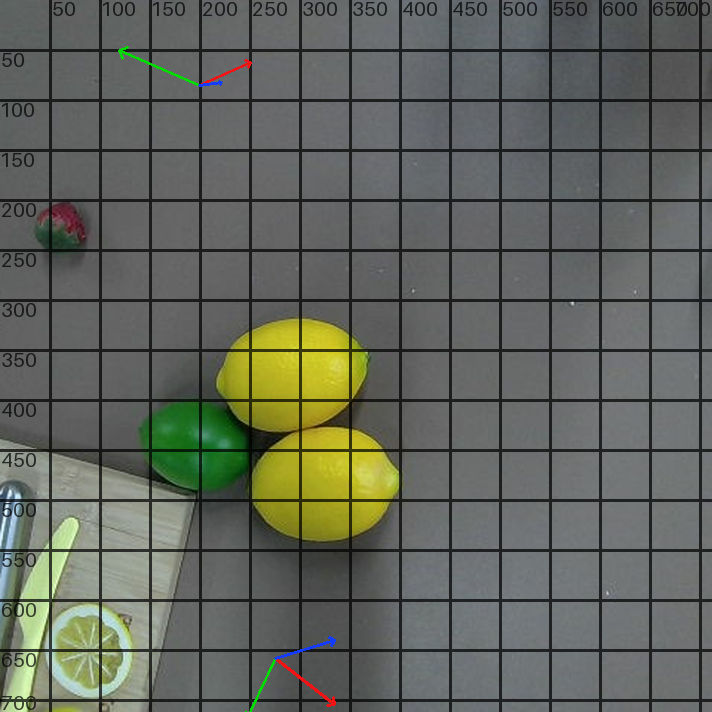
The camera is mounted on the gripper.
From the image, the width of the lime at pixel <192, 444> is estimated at 6 cm.
